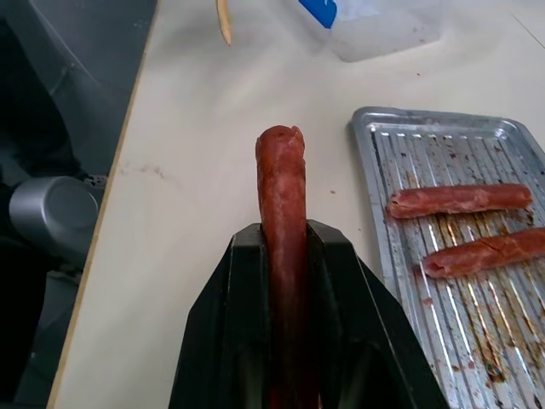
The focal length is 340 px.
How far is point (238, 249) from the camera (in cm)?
7.5
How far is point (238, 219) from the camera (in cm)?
22.0
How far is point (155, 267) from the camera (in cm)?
20.0
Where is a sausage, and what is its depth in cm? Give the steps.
Pixel: (407, 204)
Endpoints: (388, 205), (530, 193)
Span in the image = √((530 - 388)² + (205 - 193)²) = 143 px
True span ≈ 9.3 cm
Depth = focal length × true span / span in the image = 340 × 9.3 / 143 = 22.1 cm
